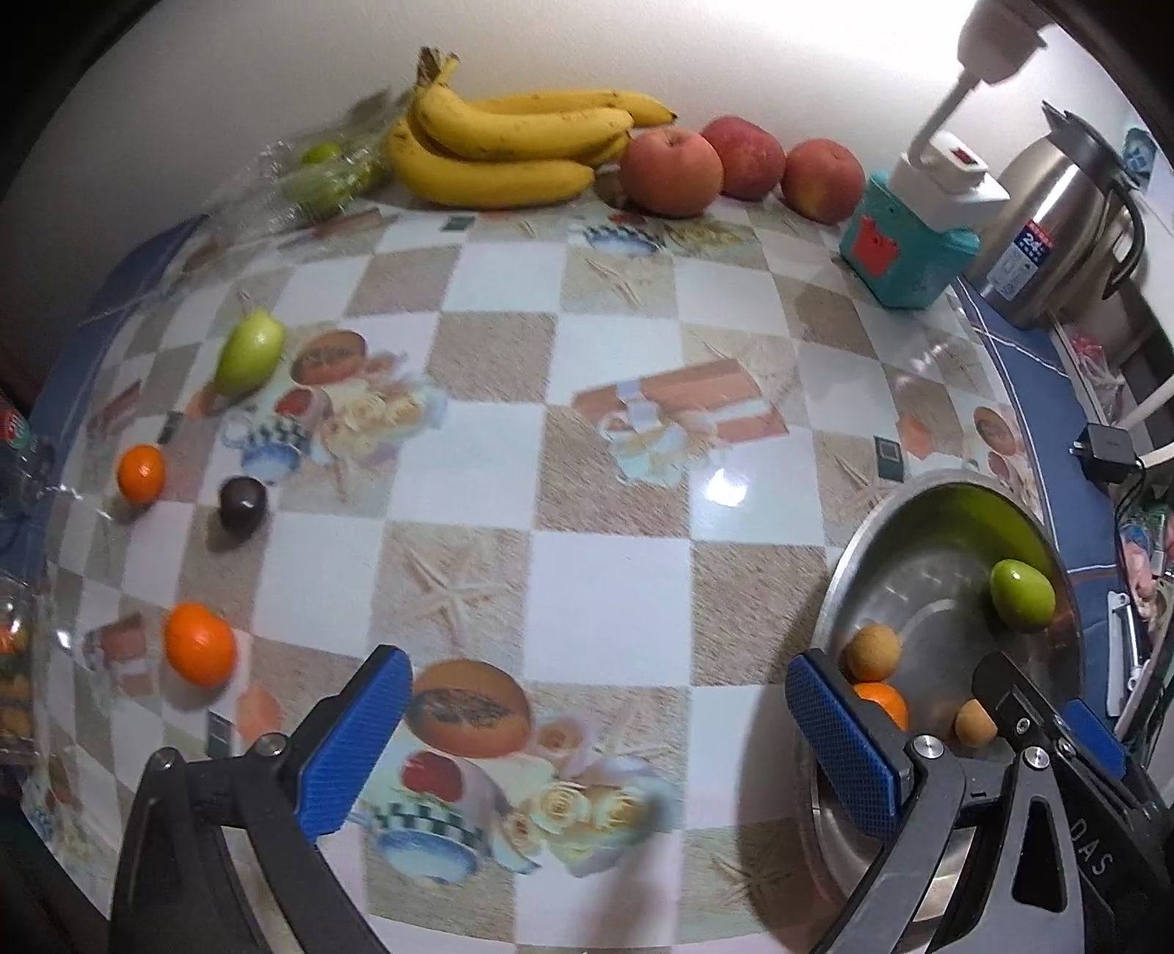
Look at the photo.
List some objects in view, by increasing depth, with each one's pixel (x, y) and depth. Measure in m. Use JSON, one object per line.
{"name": "orange fruit", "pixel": [890, 700], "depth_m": 0.144}
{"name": "red apple", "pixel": [425, 772], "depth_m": 0.151}
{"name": "small brown fruit", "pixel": [874, 653], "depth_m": 0.156}
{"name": "green fruit", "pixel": [252, 352], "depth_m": 0.185}
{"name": "metal bowl", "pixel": [919, 565], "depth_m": 0.191}
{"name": "teal box", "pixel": [905, 263], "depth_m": 0.219}
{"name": "red apple", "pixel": [668, 172], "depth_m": 0.231}
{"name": "green fruit", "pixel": [321, 193], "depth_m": 0.241}
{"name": "yellow banana bunch", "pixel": [437, 178], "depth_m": 0.242}
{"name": "red apple", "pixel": [753, 161], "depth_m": 0.253}
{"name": "red apple", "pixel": [822, 181], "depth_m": 0.255}

